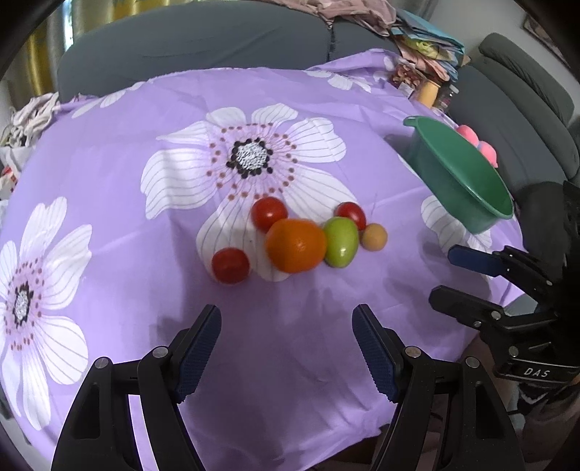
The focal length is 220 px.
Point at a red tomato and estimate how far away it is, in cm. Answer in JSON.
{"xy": [268, 210], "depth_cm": 17.7}
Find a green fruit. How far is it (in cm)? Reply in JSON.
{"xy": [341, 231], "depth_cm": 17.3}
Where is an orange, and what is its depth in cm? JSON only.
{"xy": [294, 242], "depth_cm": 15.1}
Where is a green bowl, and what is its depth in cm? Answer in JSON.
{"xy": [460, 182], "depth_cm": 18.5}
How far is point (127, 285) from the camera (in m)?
0.133
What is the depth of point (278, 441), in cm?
9.3
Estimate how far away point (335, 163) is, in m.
0.237
